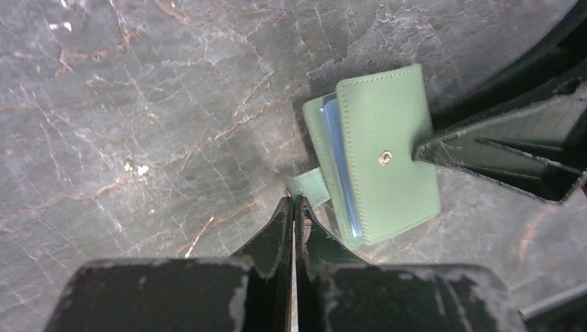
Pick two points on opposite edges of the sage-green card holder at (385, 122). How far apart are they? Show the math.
Actual size ≈ 10.3 cm
Opposite edges: (343, 80), (378, 241)
Size in pixels = √((378 − 343)² + (241 − 80)²) = 165 px
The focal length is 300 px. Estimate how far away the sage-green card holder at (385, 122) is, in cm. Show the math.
Depth = focal length × actual size ÷ size in pixels = 300 × 10.3 ÷ 165 = 18.7 cm
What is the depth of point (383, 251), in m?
0.23
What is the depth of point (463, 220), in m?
0.25
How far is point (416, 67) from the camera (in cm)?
18.4
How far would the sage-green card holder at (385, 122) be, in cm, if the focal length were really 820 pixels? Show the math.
Depth = focal length × actual size ÷ size in pixels = 820 × 10.3 ÷ 165 = 51.2 cm
